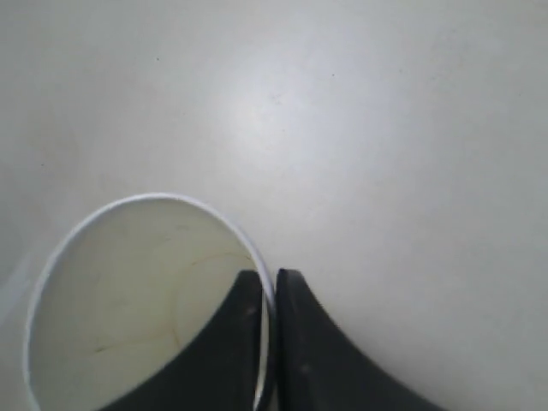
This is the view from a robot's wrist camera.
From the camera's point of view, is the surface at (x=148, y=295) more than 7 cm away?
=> yes
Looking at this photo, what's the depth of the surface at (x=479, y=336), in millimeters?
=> 158 mm
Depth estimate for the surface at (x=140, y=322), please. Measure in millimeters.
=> 158 mm
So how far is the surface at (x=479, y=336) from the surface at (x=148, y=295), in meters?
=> 0.124 m
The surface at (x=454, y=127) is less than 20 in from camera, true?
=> yes
